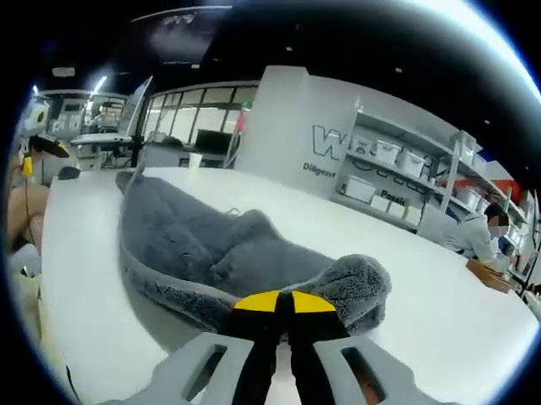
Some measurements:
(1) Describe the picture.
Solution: A gripper with yellow and black tips is over a crumpled grey cloth on a white table, with shelves and a person in the background.
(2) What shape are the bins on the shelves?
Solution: Rectangular
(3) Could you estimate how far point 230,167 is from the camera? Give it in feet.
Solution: 9.5 ft.
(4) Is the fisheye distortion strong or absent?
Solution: Strong
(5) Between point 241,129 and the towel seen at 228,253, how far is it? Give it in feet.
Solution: 9.0 ft.
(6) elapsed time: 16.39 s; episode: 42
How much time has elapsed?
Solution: 16.39 s
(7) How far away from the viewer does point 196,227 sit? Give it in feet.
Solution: 1.0 ft.
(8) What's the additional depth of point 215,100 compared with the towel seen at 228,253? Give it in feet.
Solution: 11.0 ft.
